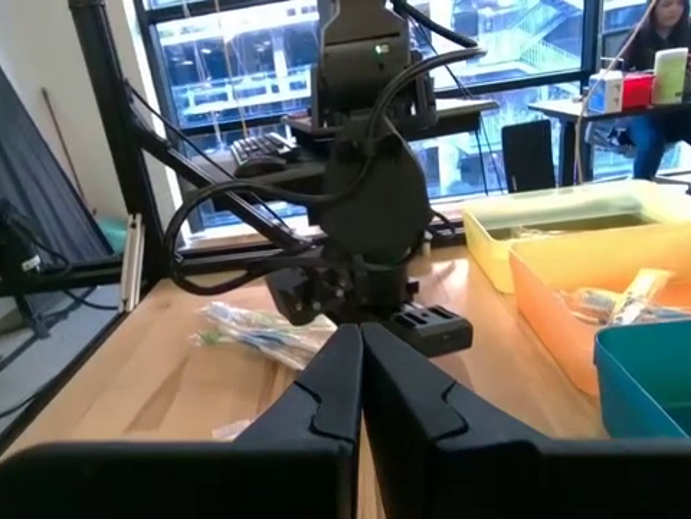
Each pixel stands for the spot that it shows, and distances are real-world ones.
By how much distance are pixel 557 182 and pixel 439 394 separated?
3385 millimetres

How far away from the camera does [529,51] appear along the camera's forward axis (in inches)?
130.48

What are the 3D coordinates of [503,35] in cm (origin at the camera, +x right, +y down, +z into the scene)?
(109.2, -155.9, 328.9)

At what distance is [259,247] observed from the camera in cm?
74.4

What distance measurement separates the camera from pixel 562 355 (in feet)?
1.312

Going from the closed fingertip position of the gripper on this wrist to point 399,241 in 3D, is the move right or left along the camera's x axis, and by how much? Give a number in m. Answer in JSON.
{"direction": "right", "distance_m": 0.026}

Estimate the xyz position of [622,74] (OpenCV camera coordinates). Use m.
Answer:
(1.206, -0.808, 2.084)

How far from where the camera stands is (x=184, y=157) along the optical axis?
0.675m

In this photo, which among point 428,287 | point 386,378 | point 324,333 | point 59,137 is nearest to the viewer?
point 386,378

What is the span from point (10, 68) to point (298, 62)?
191.5 centimetres

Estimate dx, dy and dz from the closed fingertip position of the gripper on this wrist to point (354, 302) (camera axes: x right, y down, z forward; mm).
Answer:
(2, 13, 236)

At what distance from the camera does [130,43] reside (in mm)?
3105

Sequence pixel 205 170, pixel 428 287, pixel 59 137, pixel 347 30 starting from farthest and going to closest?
pixel 59 137 → pixel 205 170 → pixel 428 287 → pixel 347 30

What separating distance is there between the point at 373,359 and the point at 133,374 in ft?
1.509

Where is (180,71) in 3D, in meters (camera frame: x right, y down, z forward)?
(-1.217, -1.385, 3.365)

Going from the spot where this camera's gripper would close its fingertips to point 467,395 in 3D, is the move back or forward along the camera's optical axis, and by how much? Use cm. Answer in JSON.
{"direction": "back", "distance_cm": 4.0}

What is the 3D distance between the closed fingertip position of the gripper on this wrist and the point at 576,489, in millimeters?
74

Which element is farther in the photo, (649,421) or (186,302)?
(186,302)

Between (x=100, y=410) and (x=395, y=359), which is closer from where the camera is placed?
(x=395, y=359)

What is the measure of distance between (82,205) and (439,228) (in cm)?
304.8

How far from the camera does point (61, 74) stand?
297.1 centimetres

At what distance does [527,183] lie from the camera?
322.4 cm

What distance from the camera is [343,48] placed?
0.323 m

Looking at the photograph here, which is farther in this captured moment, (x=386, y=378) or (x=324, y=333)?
(x=324, y=333)

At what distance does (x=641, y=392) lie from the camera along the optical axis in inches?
10.93

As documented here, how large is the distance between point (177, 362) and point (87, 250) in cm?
291.3

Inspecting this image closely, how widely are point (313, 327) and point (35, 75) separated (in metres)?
3.451
